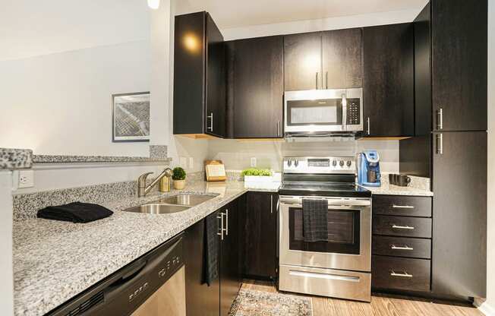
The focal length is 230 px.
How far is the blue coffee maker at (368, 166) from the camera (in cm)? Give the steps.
Endpoints: (369, 150), (368, 187)
True size ~ 37.0 cm
Size in pixels = sqrt((369 - 368)**2 + (187 - 150)**2) = 37 px
Depth = focal length * true size / size in pixels = 230 * 37.0 / 37 = 230.0 cm
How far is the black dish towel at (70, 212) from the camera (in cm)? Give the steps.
Endpoints: (38, 210), (112, 214)
True size ~ 33.7 cm
Size in pixels = sqrt((112 - 38)**2 + (214 - 210)**2) = 74 px
Depth = focal length * true size / size in pixels = 230 * 33.7 / 74 = 104.7 cm
